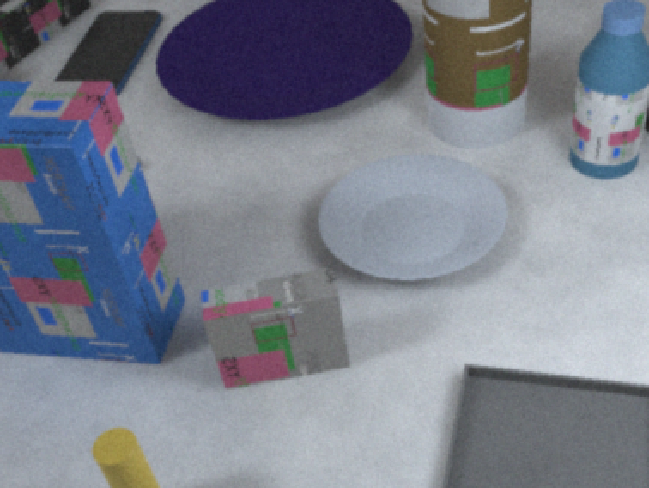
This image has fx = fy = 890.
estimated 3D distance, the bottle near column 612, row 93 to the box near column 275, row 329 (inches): 12.5
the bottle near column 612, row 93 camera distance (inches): 26.7
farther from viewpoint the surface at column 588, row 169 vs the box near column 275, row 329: surface at column 588, row 169
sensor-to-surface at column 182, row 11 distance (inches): 40.4
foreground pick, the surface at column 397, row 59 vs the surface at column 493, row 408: surface at column 493, row 408
